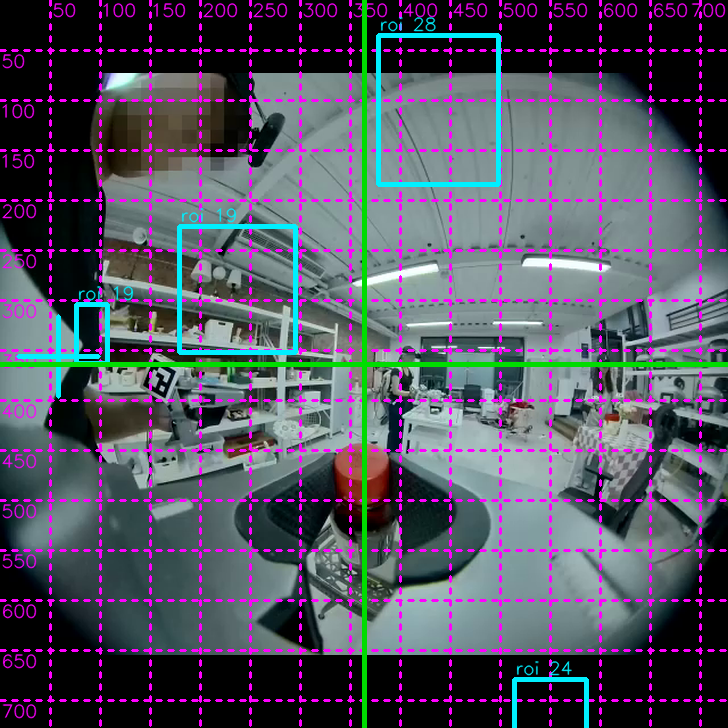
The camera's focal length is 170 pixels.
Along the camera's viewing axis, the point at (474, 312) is 11.0 ft out.
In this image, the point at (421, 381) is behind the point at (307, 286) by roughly 9.5 ft.
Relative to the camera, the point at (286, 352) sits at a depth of 6.9 ft.
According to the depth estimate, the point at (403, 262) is 7.5 ft from the camera.
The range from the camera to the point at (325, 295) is 9.4 ft.
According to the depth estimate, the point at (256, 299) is 7.5 ft from the camera.
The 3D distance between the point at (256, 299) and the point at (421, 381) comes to 16.5 ft.
